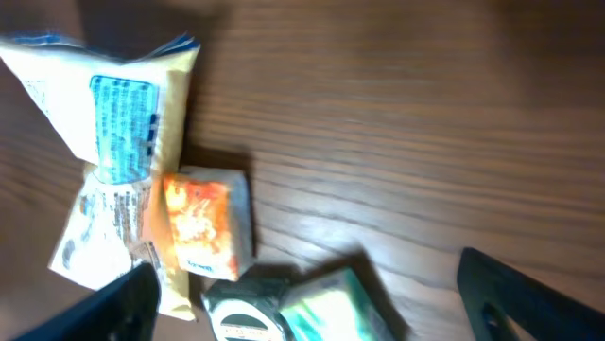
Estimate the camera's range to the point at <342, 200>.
Around 19.5 centimeters
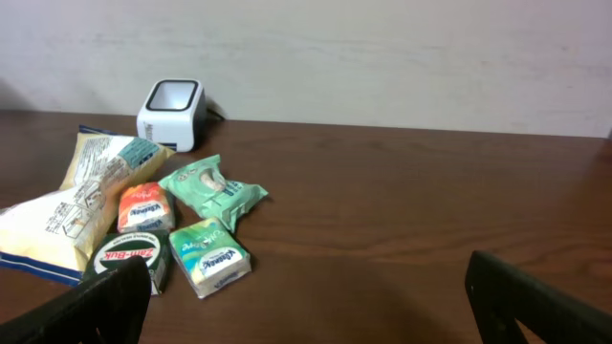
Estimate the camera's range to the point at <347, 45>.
Around 53.9 centimeters
